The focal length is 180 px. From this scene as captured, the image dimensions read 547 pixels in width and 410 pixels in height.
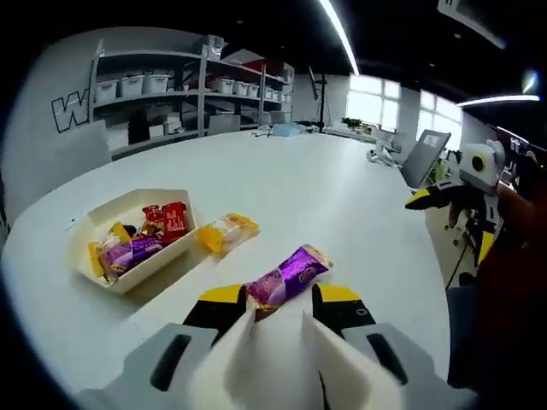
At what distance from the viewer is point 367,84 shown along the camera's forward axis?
12.820ft

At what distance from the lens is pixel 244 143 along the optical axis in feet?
2.83

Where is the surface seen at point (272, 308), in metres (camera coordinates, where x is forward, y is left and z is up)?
(0.130, 0.004, -0.083)

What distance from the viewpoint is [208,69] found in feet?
6.79

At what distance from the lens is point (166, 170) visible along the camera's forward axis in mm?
445

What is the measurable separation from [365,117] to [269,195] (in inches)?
212.45

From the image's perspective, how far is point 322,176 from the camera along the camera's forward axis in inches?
17.56

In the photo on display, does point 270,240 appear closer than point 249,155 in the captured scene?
Yes

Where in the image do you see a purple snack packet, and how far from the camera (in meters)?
[288,274], 0.148 meters

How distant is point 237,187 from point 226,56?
371.7 cm

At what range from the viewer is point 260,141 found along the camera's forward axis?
0.91 meters

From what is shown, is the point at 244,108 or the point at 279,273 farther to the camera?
the point at 244,108

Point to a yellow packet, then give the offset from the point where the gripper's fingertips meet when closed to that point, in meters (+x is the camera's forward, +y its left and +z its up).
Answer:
[226,233], offset (0.070, 0.054, 0.020)

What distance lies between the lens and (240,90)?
2.46 metres

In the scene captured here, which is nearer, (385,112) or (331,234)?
(331,234)

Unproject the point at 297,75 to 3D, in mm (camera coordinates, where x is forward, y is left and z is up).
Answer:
(4377, -608, 3909)

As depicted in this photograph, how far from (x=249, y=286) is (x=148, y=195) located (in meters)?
0.24

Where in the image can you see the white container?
[93, 225]

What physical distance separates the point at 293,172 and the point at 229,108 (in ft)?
10.72

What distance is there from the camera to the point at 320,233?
23.5 centimetres
